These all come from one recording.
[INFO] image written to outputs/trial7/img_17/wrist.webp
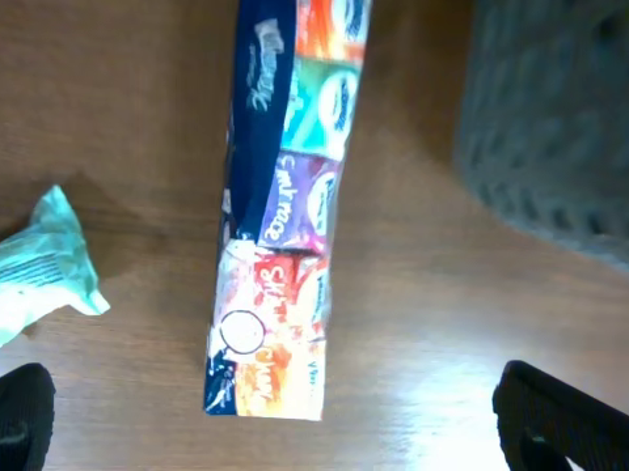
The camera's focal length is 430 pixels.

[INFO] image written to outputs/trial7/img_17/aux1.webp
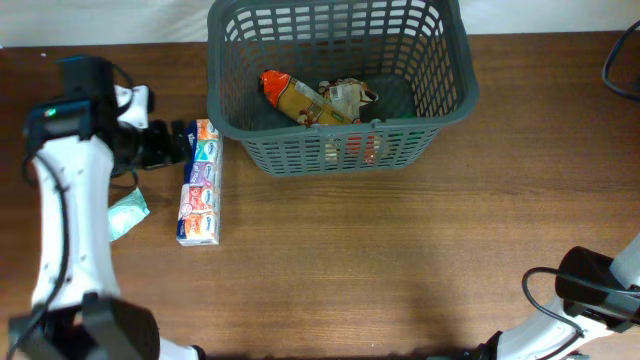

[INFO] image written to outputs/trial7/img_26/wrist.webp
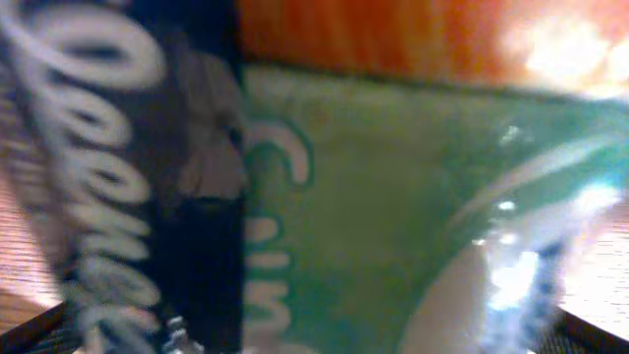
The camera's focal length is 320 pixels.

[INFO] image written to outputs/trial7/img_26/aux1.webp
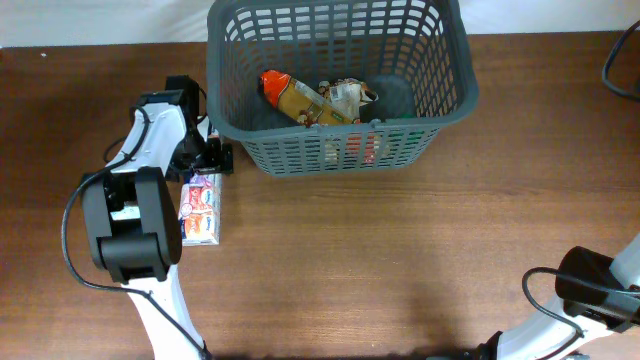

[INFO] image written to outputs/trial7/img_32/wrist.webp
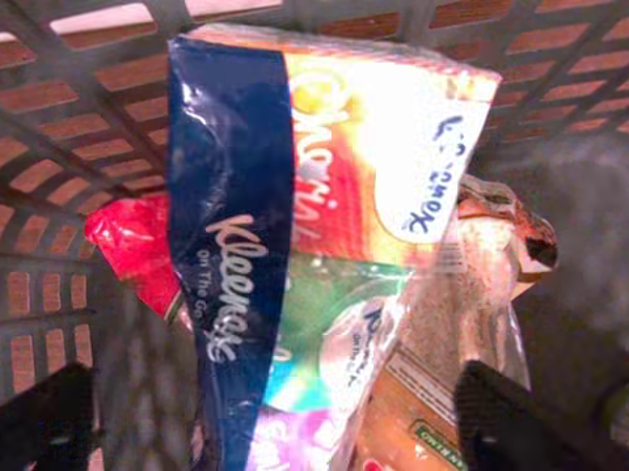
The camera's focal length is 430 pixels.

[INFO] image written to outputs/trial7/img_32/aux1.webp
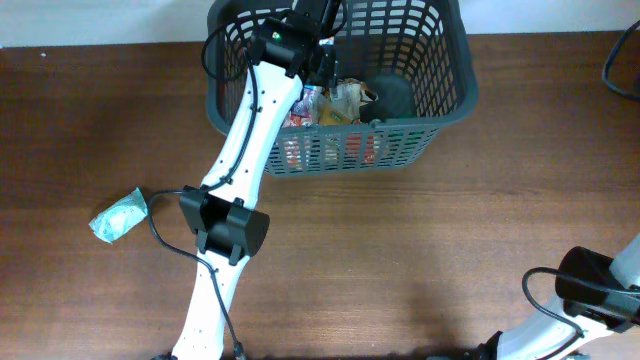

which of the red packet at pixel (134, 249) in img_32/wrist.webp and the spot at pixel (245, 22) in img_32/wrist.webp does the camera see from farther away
Probably the red packet at pixel (134, 249) in img_32/wrist.webp.
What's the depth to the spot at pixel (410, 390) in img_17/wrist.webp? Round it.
34 cm, roughly.
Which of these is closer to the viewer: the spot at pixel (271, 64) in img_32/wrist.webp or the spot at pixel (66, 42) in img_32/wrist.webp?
The spot at pixel (271, 64) in img_32/wrist.webp is closer.
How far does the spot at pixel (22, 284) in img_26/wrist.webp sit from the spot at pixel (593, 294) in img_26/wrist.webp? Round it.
Approximately 21 cm.
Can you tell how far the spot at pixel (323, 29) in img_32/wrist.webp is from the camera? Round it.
Estimated at 13 cm.
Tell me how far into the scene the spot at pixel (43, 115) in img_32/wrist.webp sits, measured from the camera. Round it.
About 15 cm from the camera.
